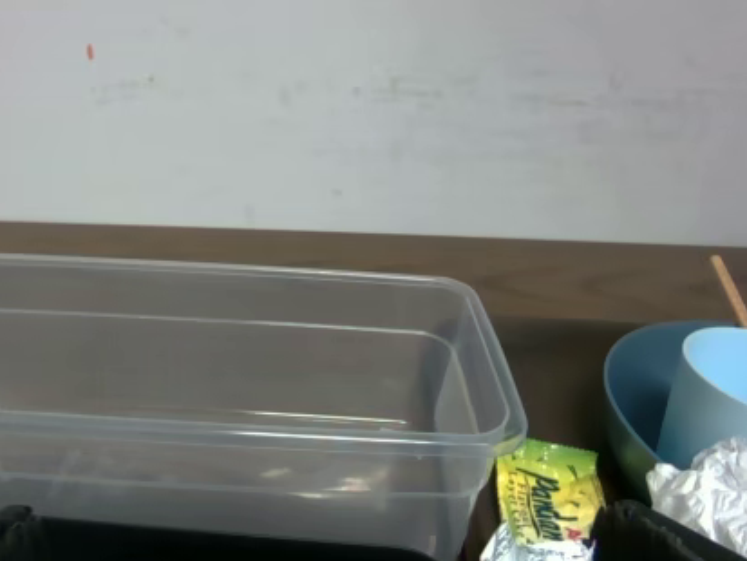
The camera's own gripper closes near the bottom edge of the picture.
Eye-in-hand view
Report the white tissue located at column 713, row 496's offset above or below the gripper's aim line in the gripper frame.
Move 91 millimetres down.
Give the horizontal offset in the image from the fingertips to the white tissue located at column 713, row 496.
Close to 159 millimetres right.
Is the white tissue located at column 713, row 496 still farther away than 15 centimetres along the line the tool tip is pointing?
no
